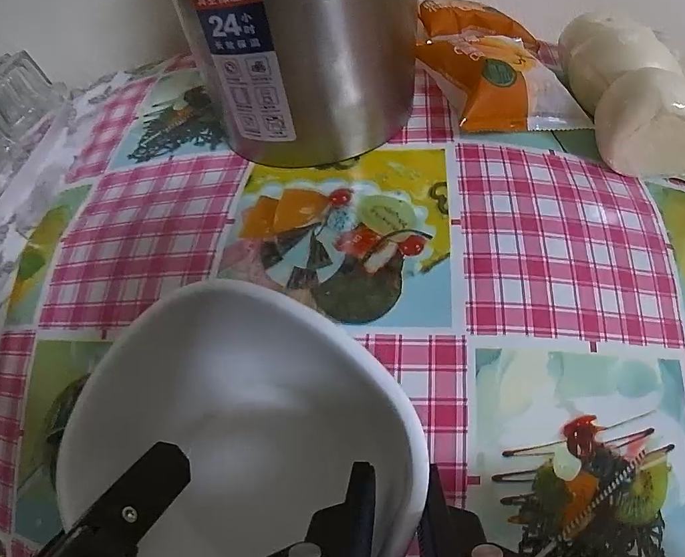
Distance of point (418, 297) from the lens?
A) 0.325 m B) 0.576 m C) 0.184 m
C

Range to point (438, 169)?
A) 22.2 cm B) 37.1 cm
A

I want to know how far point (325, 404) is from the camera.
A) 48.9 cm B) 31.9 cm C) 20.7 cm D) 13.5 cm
D

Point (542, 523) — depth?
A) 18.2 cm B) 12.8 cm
B

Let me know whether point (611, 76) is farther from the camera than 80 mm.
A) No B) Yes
B

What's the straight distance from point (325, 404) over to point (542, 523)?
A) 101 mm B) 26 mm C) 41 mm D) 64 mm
A

